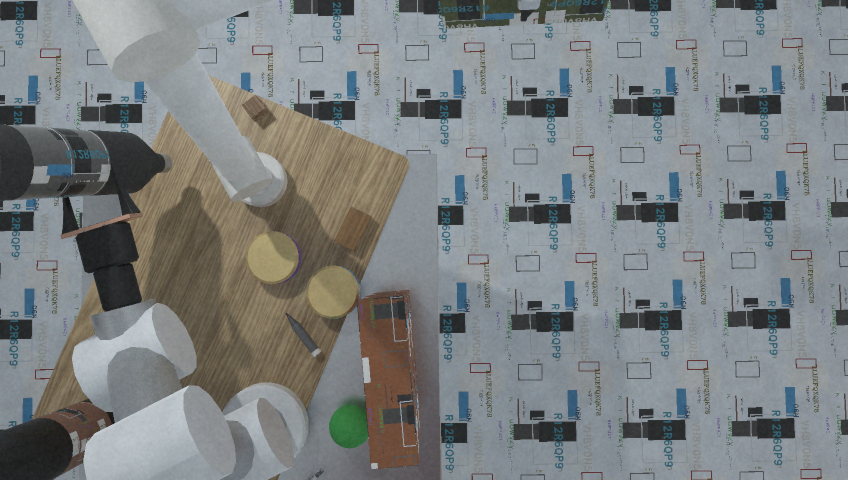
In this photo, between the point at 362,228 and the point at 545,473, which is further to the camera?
the point at 545,473

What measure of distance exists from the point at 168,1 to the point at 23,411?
5.424ft

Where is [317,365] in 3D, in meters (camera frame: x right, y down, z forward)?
(-0.174, 0.206, 1.075)

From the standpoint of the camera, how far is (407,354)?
0.787 meters

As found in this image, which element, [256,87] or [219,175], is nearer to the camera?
[219,175]

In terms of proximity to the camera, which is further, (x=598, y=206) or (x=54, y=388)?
(x=598, y=206)

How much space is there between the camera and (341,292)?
104.6cm

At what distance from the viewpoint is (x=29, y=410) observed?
172.0cm

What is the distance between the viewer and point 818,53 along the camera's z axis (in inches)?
69.65

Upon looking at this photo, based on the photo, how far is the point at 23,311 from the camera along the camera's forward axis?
5.687ft

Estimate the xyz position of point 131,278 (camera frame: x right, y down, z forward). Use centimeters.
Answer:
(-38.9, 5.1, 87.3)

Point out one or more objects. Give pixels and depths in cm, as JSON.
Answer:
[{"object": "ball", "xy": [349, 426], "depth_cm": 100.7}]

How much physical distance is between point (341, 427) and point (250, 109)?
1.731ft

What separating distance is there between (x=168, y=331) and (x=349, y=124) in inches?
39.16

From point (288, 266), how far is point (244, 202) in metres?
0.126

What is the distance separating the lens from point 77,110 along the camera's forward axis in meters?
1.761

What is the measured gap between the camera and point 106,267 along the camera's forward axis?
2.841 feet

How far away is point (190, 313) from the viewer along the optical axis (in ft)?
3.541
